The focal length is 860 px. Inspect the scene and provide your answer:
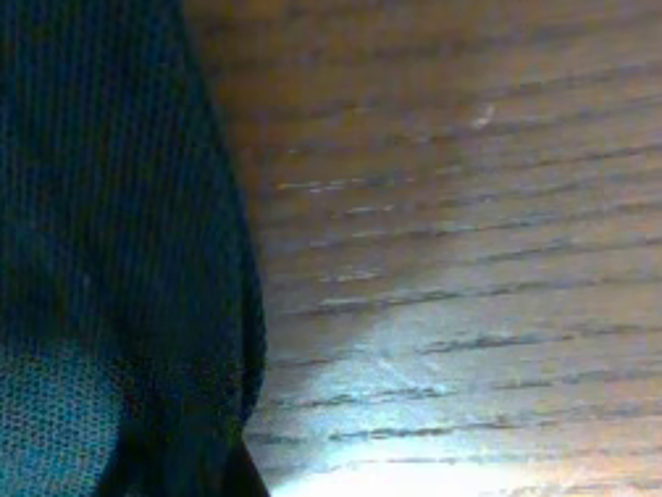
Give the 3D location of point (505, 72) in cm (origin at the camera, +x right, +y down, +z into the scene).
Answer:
(1.4, -1.5, 7.4)

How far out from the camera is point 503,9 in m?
0.072

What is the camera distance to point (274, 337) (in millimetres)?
88

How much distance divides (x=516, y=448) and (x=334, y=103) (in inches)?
1.74

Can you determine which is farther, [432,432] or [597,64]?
[432,432]

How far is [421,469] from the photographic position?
0.098 meters

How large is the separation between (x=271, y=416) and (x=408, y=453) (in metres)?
0.015

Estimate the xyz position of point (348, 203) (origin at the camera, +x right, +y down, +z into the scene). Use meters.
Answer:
(0.001, -0.004, 0.080)

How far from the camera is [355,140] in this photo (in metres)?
0.077

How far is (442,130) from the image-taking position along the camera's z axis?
0.252 ft

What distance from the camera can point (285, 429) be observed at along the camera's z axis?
0.094m

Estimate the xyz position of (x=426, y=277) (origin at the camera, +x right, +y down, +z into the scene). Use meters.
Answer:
(0.009, 0.003, 0.085)

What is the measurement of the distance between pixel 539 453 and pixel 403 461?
0.014 meters

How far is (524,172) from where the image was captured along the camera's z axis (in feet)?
0.261

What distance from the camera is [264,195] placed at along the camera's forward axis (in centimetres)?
7.9

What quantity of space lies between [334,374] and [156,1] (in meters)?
0.043

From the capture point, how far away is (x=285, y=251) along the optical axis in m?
0.083

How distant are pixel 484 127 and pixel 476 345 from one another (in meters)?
0.024

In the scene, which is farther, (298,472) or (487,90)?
(298,472)
